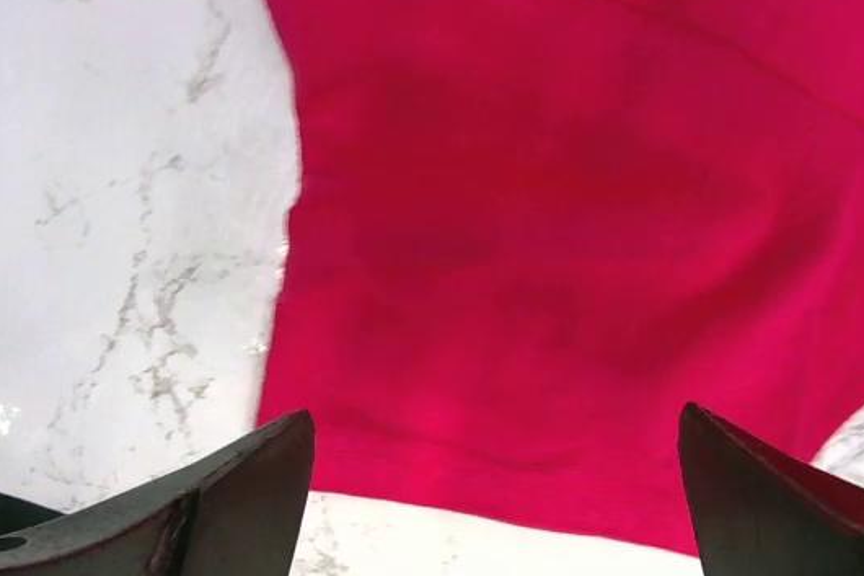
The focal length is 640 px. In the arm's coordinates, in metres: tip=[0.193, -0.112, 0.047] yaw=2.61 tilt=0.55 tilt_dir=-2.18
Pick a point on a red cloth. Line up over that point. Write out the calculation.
Red cloth: at (615, 188)
Where the gripper would land: (488, 368)
Error right in the image: about 0.034 m
Error up in the image: about 0.050 m
Image right, in the arm's axes = (cos(yaw), sin(yaw)) = (cos(2.61), sin(2.61)) = (-0.862, 0.507)
Image up, in the arm's axes = (-sin(yaw), cos(yaw)) = (-0.507, -0.862)
Move = error right * image right + error up * image up = 0.034 * (-0.862, 0.507) + 0.050 * (-0.507, -0.862) = (-0.055, -0.026) m
Target = tip + move = (0.193, -0.112) + (-0.055, -0.026) = (0.138, -0.138) m
Length of the move = sqrt((-0.055)^2 + (-0.026)^2) = 0.061 m
Lined up before moving (within 0.02 m)? 0.061 >= 0.02, so no
